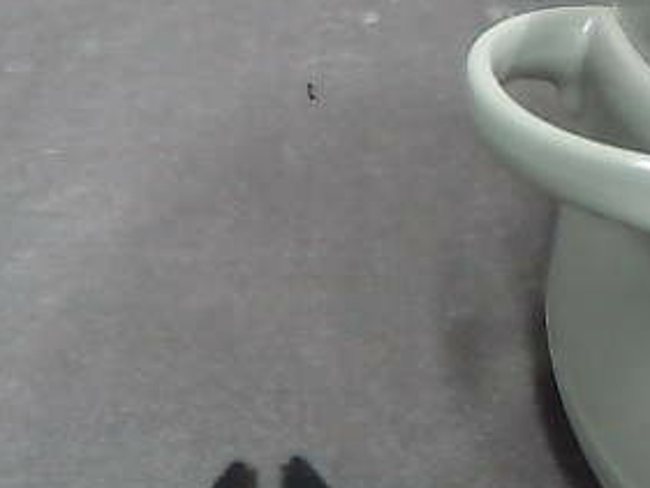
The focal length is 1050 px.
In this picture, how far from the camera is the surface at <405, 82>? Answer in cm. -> 48.1
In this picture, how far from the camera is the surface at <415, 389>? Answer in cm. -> 31.1
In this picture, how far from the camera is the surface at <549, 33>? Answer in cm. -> 22.2
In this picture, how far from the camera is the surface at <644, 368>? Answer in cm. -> 22.0
